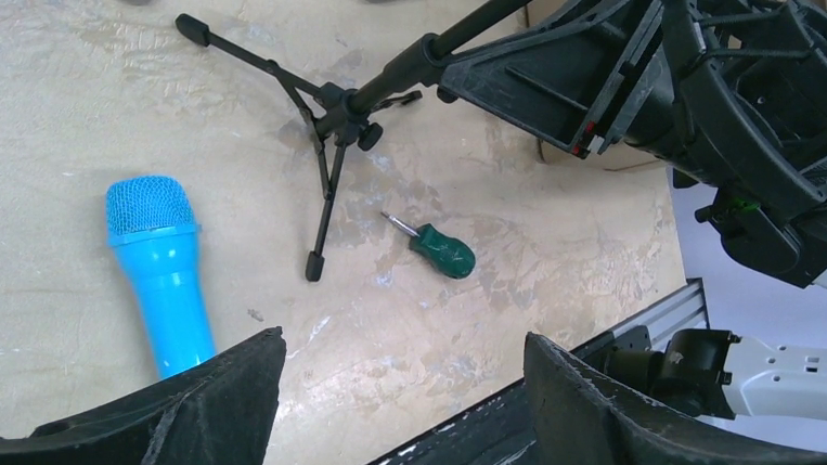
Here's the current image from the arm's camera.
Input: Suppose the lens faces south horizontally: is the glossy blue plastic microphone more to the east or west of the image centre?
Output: east
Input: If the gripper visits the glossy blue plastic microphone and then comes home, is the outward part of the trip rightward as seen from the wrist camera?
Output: no
